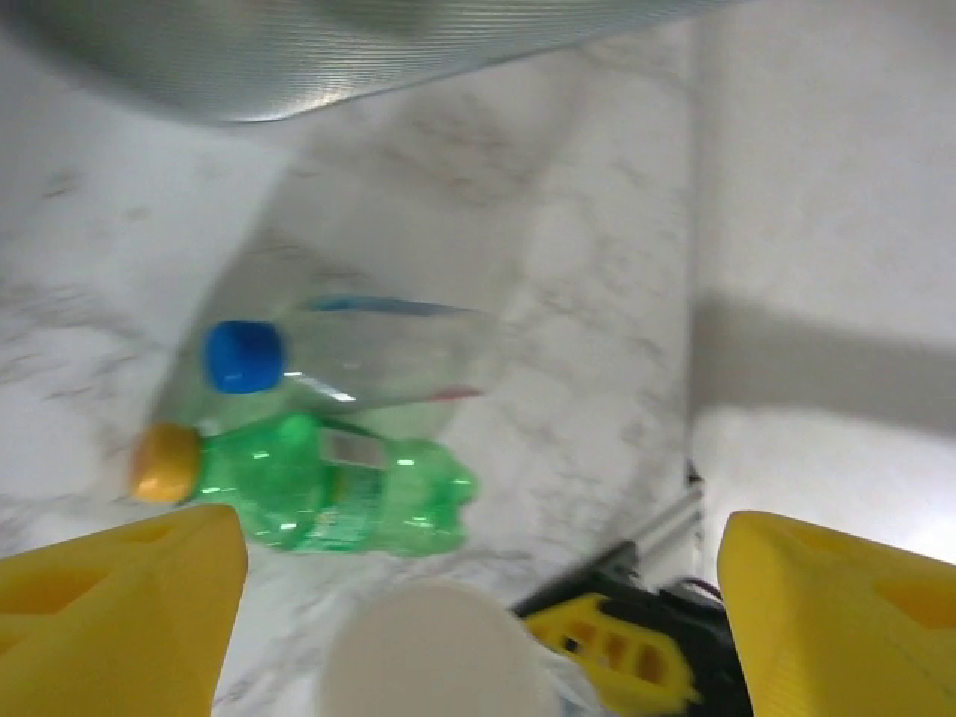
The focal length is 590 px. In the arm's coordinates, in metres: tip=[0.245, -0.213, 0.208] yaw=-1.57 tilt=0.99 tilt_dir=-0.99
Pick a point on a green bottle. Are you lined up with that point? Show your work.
Green bottle: at (309, 484)
Going straight down, the gripper lands at: (72, 417)
Gap right in the image ≈ 0.070 m
Gap up in the image ≈ -0.031 m
Image right, in the arm's axes = (cos(yaw), sin(yaw)) = (cos(-1.57), sin(-1.57)) = (0.001, -1.000)
Image up, in the arm's axes = (-sin(yaw), cos(yaw)) = (1.000, 0.001)
Move = gap right * image right + gap up * image up = 0.070 * (0.001, -1.000) + (-0.031) * (1.000, 0.001) = (-0.031, -0.070) m
Goal = tip + move = (0.245, -0.213) + (-0.031, -0.070) = (0.214, -0.283) m
Length of the move = sqrt((-0.031)^2 + (-0.070)^2) = 0.077 m
Lined up (within 0.02 m)? 0.077 >= 0.02, so no
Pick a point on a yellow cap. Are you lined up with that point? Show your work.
Yellow cap: at (165, 477)
Going straight down, the gripper lands at: (72, 417)
Gap right in the image ≈ 0.020 m
Gap up in the image ≈ -0.021 m
Image right, in the arm's axes = (cos(yaw), sin(yaw)) = (cos(-1.57), sin(-1.57)) = (0.001, -1.000)
Image up, in the arm's axes = (-sin(yaw), cos(yaw)) = (1.000, 0.001)
Move = gap right * image right + gap up * image up = 0.020 * (0.001, -1.000) + (-0.021) * (1.000, 0.001) = (-0.021, -0.020) m
Goal = tip + move = (0.245, -0.213) + (-0.021, -0.020) = (0.224, -0.233) m
Length of the move = sqrt((-0.021)^2 + (-0.020)^2) = 0.029 m
Lined up (within 0.02 m)? 0.029 >= 0.02, so no
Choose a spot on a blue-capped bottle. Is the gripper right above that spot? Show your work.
Blue-capped bottle: at (363, 351)
Going straight down, the gripper lands at: (72, 417)
Gap right in the image ≈ 0.141 m
Gap up in the image ≈ 0.022 m
Image right, in the arm's axes = (cos(yaw), sin(yaw)) = (cos(-1.57), sin(-1.57)) = (0.001, -1.000)
Image up, in the arm's axes = (-sin(yaw), cos(yaw)) = (1.000, 0.001)
Move = gap right * image right + gap up * image up = 0.141 * (0.001, -1.000) + 0.022 * (1.000, 0.001) = (0.022, -0.141) m
Goal = tip + move = (0.245, -0.213) + (0.022, -0.141) = (0.267, -0.354) m
Length of the move = sqrt(0.022^2 + (-0.141)^2) = 0.143 m
Lined up (within 0.02 m)? 0.143 >= 0.02, so no
